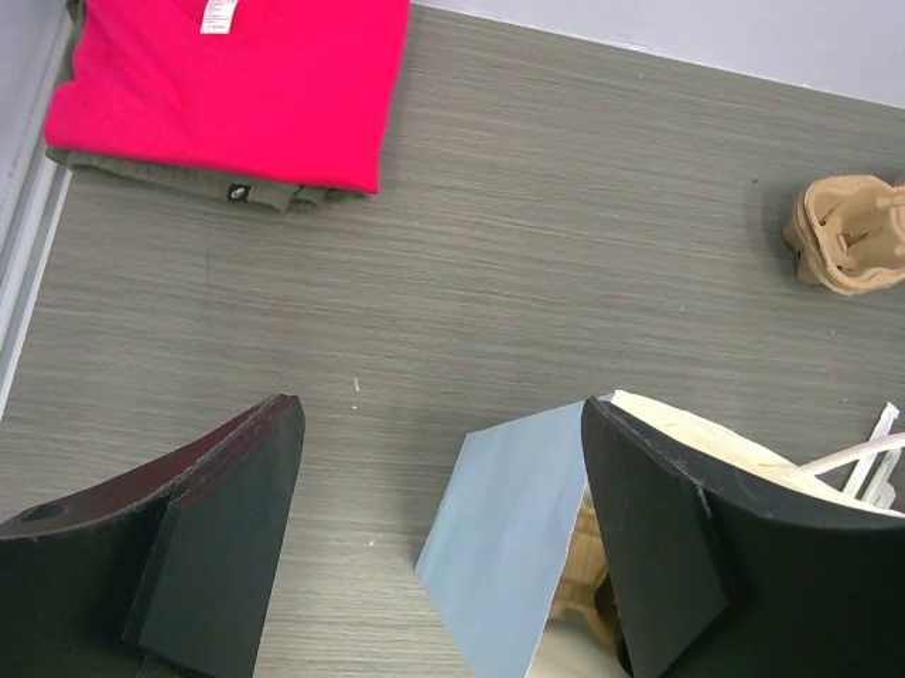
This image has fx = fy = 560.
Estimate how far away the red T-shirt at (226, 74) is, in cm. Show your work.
Real span ~ 23.7 cm
Edge pixels: (75, 54), (390, 97)
Apparent span = sqrt((390 - 75)**2 + (97 - 54)**2) = 318 px
Distance = focal length * real span / apparent span = 560 * 23.7 / 318 = 41.7 cm
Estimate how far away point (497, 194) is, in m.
0.491
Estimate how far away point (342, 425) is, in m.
0.425
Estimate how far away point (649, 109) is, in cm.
54.0
